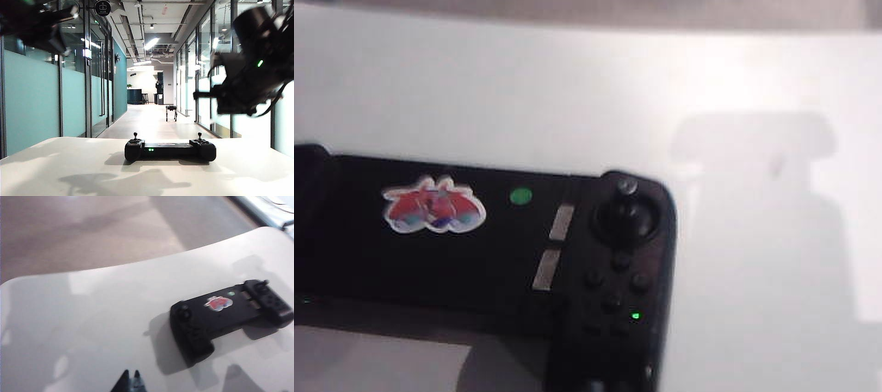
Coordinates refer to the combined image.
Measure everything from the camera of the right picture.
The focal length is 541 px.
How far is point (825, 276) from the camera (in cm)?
25.2
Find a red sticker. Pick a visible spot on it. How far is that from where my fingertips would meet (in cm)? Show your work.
Where the fingertips would meet: pixel (604, 390), depth ≈ 9.6 cm
Red sticker: pixel (432, 208), depth ≈ 24.7 cm
Ahead = object depth - fingertip depth = 24.7 - 9.6 = 15.1 cm
Right of the fingertips ≈ -9.2 cm
Down from the fingertips ≈ -2.4 cm
Distance = √(ahead² + right² + down²) = √(15.1² + (-9.2)² + (-2.4)²) = 17.8 cm
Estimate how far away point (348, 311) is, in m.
0.23
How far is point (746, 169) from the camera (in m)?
0.29
